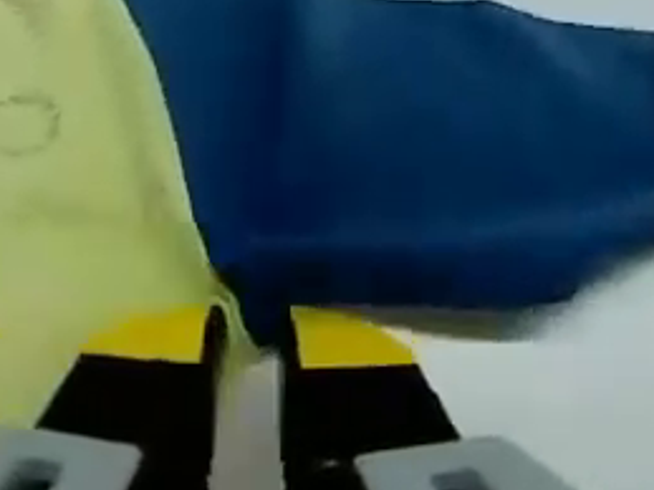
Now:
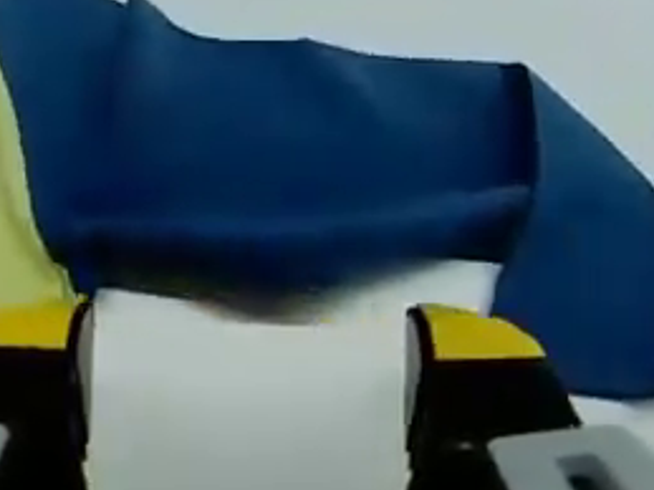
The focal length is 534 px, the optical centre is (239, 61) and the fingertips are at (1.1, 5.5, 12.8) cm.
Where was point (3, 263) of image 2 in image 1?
[140, 254]
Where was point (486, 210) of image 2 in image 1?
out of view
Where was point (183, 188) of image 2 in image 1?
[375, 170]
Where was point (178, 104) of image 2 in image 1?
[356, 70]
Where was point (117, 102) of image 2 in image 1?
[286, 64]
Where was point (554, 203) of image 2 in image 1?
out of view
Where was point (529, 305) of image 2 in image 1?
out of view
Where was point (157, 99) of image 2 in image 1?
[332, 63]
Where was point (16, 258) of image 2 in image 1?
[154, 249]
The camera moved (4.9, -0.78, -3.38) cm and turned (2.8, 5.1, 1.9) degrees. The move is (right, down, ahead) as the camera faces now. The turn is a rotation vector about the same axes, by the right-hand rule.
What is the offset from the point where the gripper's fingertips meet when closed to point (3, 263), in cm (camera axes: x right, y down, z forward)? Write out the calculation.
Same point in image 1: (140, 254)
Lens distortion: too large to triangulate
Estimated depth ~ 15.4 cm
Right of the camera ~ -7.7 cm
Down from the camera ~ 6.7 cm
Offset = (right, down, depth) - fingertips = (-7.7, 6.7, 15.4) - (1.1, 5.5, 12.8) = (-8.8, 1.2, 2.6) cm
Would the fingertips close on that exact spot? no
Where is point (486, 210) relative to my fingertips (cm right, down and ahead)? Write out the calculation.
Same point in image 1: out of view, so can't triangulate
Estimated depth ~ 15.1 cm
Right of the camera ~ 7.8 cm
Down from the camera ~ 4.7 cm
Offset = (right, down, depth) - fingertips = (7.8, 4.7, 15.1) - (1.1, 5.5, 12.8) = (6.7, -0.8, 2.3) cm
Would the fingertips close on that exact spot? no
